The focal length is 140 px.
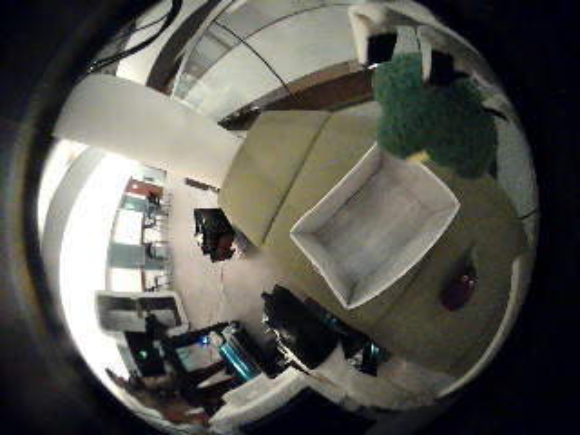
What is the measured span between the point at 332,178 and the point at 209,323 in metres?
2.596

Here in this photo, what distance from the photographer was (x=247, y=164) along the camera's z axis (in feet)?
2.609

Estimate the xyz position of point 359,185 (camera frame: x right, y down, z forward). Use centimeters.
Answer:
(21.8, -8.7, 38.7)

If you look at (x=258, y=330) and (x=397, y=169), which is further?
(x=258, y=330)

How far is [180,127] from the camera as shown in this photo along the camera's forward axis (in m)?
0.641

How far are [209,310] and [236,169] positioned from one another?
81.72 inches

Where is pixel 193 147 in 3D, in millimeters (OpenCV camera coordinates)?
(-679, -471, 777)

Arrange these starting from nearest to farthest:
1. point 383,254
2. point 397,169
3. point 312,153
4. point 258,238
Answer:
point 397,169 → point 383,254 → point 312,153 → point 258,238

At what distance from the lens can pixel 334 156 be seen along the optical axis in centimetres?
50.2

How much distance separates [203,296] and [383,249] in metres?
2.414

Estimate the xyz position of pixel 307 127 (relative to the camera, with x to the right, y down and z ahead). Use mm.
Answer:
(89, -423, 595)

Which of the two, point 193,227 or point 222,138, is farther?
point 193,227

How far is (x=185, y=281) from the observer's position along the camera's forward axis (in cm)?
220.6

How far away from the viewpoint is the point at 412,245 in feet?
0.855

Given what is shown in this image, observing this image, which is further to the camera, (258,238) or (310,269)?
(258,238)

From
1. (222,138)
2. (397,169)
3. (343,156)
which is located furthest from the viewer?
(222,138)

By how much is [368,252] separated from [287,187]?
16.23 inches

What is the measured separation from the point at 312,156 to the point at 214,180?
91.1cm

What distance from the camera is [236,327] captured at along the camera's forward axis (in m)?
1.150

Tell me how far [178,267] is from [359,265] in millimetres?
3784

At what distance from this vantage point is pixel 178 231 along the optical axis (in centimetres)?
284.1

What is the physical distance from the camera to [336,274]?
0.329m

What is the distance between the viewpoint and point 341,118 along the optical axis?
50.8 cm
